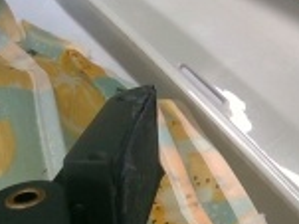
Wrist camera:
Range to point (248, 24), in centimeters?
22.2
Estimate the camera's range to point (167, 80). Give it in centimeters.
21.2
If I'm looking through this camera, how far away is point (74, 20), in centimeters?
28.2
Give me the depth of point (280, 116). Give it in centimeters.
18.8
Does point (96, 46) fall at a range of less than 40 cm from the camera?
Yes
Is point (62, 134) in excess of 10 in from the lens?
No
